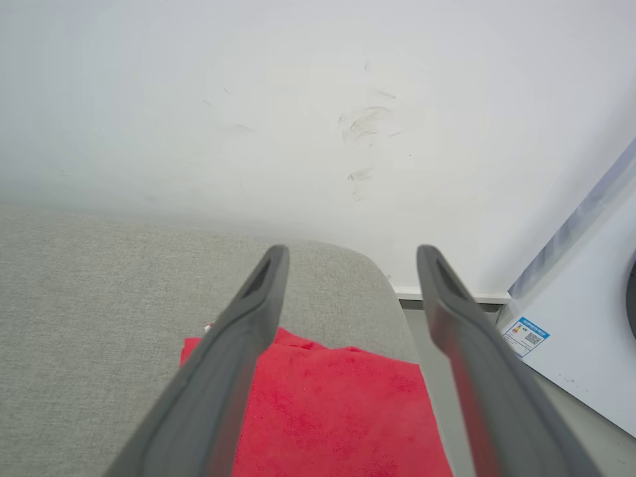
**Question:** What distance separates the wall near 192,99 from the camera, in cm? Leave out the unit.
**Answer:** 48.3

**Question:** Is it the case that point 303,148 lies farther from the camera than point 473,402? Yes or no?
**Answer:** Yes.

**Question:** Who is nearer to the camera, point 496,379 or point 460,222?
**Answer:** point 496,379

